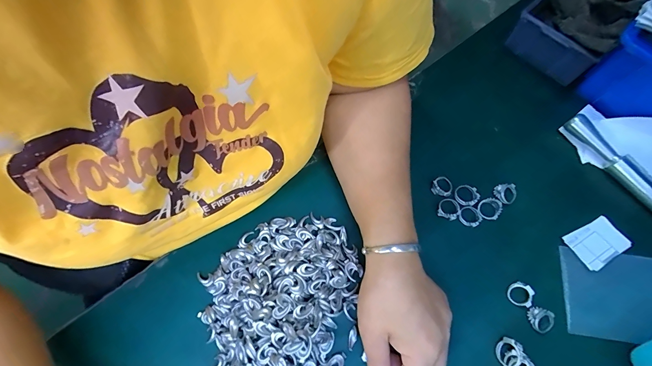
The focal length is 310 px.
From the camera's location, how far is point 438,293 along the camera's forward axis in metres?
0.266

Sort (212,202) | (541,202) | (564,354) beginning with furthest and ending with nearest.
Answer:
(541,202) → (564,354) → (212,202)

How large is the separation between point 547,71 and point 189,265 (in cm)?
47.9

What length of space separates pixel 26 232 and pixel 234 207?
12.7 centimetres

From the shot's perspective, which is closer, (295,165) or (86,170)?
(86,170)

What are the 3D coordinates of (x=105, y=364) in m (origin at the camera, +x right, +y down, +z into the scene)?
(-0.207, 0.170, 0.288)

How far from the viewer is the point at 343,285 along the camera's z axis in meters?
0.298

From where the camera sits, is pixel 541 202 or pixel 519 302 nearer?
pixel 519 302

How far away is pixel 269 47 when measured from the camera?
16.8 cm

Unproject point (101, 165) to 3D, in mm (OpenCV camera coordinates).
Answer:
(-132, -10, 181)

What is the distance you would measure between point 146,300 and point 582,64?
20.77 inches

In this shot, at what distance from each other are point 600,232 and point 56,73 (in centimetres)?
44.3

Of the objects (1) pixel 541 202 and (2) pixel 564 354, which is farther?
(1) pixel 541 202

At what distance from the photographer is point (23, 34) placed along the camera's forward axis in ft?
0.401

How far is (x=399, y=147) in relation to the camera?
0.981ft

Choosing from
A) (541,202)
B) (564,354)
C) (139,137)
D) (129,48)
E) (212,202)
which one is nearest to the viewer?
(129,48)

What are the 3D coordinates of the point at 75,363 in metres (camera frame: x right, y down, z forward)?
(-0.235, 0.169, 0.289)

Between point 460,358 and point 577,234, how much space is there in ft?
0.566

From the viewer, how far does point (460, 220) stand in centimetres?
32.3

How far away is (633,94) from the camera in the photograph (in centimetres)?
31.8

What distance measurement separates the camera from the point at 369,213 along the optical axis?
0.892 ft

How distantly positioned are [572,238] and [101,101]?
1.328 feet

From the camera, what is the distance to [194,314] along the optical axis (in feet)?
0.980
